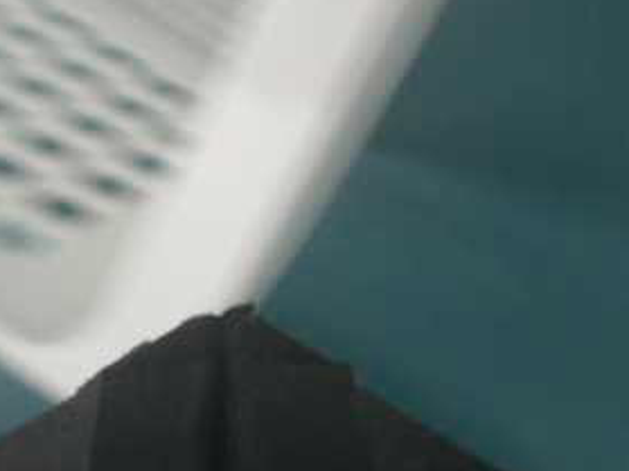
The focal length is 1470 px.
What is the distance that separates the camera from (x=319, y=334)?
0.350 m

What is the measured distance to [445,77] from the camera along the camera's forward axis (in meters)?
0.321

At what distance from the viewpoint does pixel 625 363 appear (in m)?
0.325

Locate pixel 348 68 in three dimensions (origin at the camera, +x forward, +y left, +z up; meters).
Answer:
(0.215, -0.005, 0.024)

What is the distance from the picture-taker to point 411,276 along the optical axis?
1.108 feet

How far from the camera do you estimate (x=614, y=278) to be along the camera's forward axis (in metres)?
0.320

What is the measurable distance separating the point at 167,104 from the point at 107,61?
1.7 cm

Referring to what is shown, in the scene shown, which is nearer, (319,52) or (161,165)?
(319,52)

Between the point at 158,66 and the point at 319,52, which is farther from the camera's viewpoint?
the point at 158,66

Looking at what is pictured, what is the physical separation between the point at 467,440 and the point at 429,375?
0.018 m

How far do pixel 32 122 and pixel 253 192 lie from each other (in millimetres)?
92

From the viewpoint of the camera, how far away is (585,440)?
0.334 m

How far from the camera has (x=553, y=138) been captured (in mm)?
316

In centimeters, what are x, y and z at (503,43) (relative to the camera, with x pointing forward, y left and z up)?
(31.5, -3.9, 4.0)

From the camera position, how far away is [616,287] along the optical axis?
321 millimetres

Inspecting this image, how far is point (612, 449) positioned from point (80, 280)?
0.137 metres

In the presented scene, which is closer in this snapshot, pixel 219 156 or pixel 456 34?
pixel 219 156

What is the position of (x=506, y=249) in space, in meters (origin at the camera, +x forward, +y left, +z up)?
(0.328, -0.042, -0.003)

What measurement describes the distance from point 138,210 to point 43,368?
0.057 meters

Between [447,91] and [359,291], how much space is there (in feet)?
0.171

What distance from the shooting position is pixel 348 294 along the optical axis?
34.5 centimetres
